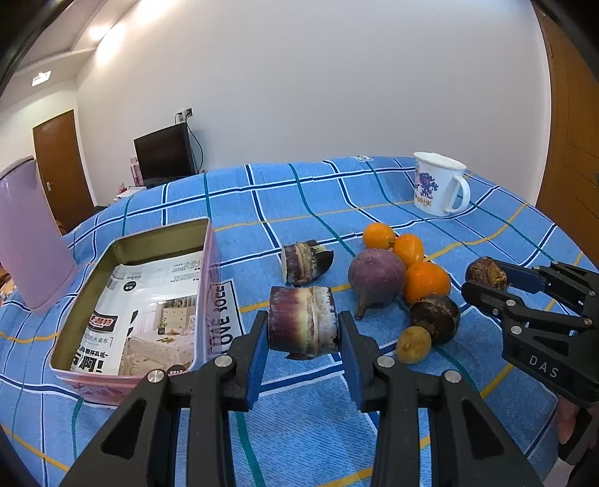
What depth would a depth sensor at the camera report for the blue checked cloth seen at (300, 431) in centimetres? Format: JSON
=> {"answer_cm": 11.0}
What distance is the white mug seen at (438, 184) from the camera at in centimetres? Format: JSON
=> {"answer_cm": 31.4}
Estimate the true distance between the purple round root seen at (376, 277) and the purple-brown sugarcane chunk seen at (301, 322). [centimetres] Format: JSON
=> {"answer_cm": 9.2}
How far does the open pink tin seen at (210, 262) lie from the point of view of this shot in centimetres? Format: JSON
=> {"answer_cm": 20.1}
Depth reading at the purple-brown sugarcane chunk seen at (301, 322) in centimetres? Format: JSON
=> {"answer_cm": 10.4}
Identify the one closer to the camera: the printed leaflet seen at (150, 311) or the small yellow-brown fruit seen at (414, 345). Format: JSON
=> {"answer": "small yellow-brown fruit"}
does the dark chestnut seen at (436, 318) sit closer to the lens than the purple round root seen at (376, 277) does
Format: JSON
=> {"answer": true}
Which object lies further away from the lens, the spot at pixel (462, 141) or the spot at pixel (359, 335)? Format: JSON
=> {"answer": "spot at pixel (462, 141)"}
